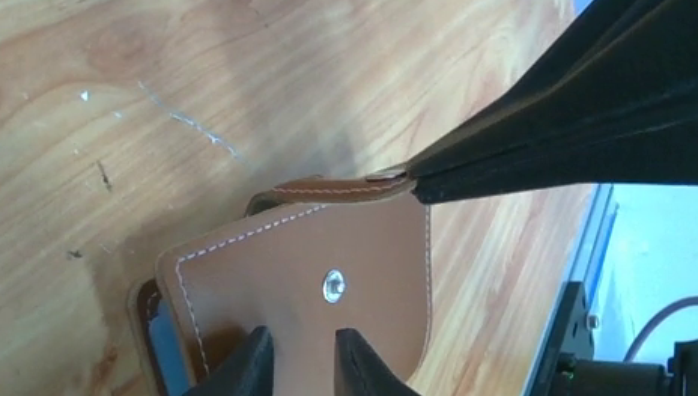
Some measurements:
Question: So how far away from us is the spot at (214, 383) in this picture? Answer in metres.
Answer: ~0.102 m

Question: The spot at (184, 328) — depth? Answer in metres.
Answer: ~0.131 m

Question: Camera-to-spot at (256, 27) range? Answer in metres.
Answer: ~0.189 m

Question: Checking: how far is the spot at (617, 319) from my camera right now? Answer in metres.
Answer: ~0.646 m

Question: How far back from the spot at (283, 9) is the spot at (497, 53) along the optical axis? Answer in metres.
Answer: ~0.172 m

